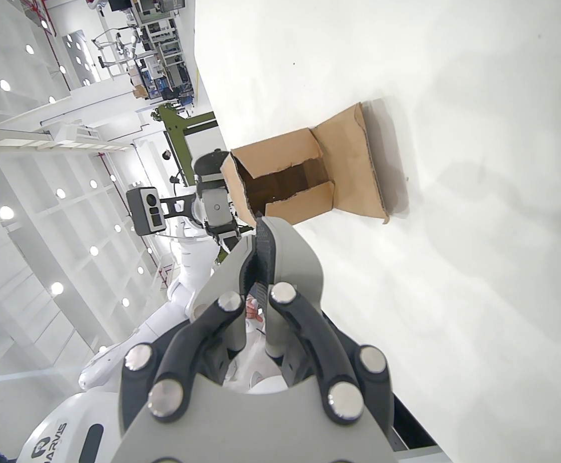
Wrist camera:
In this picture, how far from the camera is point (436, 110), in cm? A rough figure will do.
10 centimetres
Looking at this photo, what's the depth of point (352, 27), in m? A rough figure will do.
0.13 metres
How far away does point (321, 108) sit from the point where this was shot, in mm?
186 millimetres
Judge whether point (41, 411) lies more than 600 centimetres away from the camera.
No
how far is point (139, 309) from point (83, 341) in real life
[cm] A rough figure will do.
162 centimetres
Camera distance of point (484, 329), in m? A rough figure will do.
0.12 metres
